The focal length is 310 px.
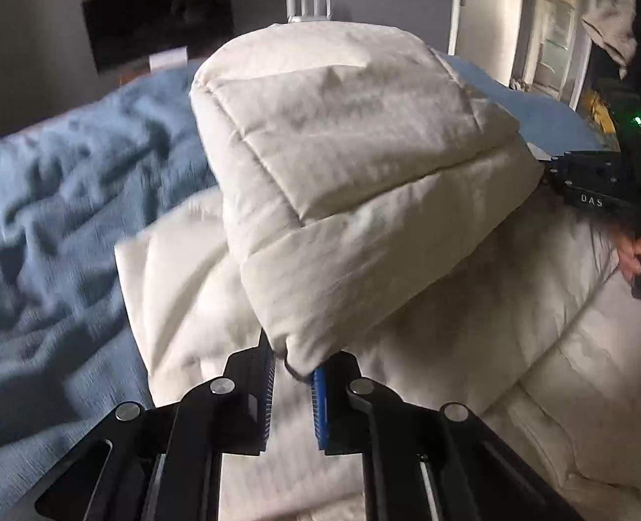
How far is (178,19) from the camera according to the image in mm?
952

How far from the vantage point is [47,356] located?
0.516 feet

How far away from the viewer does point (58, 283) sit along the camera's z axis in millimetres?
215

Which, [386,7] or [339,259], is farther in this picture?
[386,7]

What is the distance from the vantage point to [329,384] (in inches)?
3.14

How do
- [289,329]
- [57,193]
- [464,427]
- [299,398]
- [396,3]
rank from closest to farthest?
[464,427] < [289,329] < [299,398] < [57,193] < [396,3]

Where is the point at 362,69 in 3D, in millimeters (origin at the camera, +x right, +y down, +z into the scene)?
(18, -76, 106)

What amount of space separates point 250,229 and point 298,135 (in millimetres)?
36

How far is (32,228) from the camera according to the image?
9.54 inches

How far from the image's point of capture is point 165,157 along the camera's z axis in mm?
366

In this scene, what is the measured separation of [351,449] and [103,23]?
164.1 centimetres

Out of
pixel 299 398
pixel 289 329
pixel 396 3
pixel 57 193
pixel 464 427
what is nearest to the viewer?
pixel 464 427

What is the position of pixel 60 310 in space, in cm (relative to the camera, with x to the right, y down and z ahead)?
(-23.4, 4.8, 20.1)

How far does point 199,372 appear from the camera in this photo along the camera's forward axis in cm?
13.8

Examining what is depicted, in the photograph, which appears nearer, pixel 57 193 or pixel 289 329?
pixel 289 329

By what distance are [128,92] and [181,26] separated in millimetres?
898

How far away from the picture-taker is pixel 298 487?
4.31 inches

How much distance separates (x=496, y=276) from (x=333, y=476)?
0.514ft

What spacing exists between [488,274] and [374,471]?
169mm

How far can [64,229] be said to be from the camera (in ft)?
0.86

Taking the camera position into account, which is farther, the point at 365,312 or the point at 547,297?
the point at 547,297

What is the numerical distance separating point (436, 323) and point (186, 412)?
135 millimetres

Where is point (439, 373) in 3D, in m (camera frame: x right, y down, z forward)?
(0.062, 0.058, 0.142)
